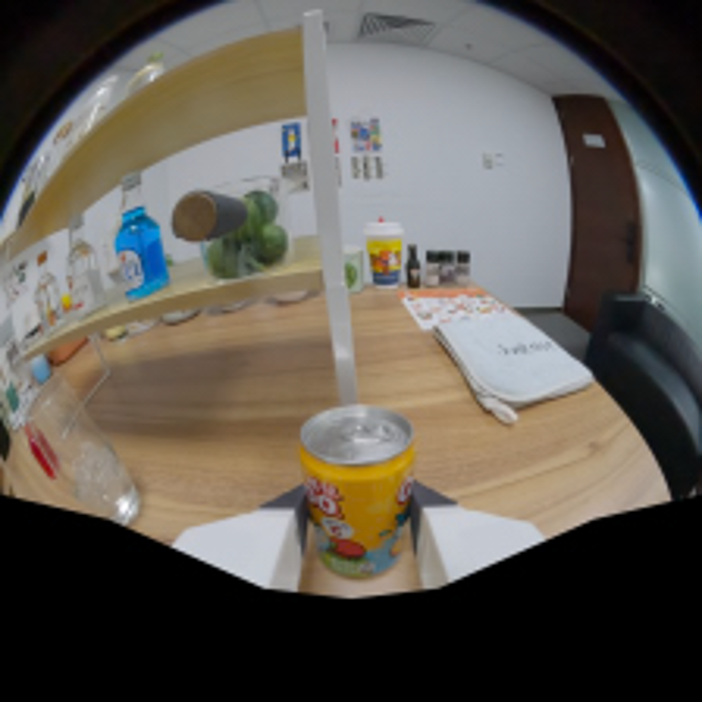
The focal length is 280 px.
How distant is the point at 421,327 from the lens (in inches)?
16.84

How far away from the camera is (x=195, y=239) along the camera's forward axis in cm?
8.0

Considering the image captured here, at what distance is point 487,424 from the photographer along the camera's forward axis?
0.236 meters

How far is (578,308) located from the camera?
200.0 cm

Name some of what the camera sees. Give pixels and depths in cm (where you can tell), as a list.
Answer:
- white upright post [330,220]: 12.2 cm
- yellow can [358,490]: 9.2 cm
- clear glass [79,455]
- wooden bench [471,424]: 24.0 cm
- shelf [173,299]: 13.6 cm

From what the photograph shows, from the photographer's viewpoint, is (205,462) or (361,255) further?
(361,255)

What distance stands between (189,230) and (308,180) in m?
1.912

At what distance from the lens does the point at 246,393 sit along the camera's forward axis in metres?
0.312

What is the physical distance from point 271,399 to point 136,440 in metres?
0.184

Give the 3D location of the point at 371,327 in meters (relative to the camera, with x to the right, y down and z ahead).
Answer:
(0.032, -0.041, 0.439)

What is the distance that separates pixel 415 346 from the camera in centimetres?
37.7

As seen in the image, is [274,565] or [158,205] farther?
[158,205]

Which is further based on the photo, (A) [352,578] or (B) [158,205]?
(B) [158,205]

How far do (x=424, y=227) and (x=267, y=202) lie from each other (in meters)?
1.975

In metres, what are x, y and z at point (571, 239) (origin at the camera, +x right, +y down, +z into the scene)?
(2.185, -1.123, 1.835)

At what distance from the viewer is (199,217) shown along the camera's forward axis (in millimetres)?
76

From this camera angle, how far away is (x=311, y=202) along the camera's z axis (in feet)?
5.489

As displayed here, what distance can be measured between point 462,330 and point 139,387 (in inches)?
19.74
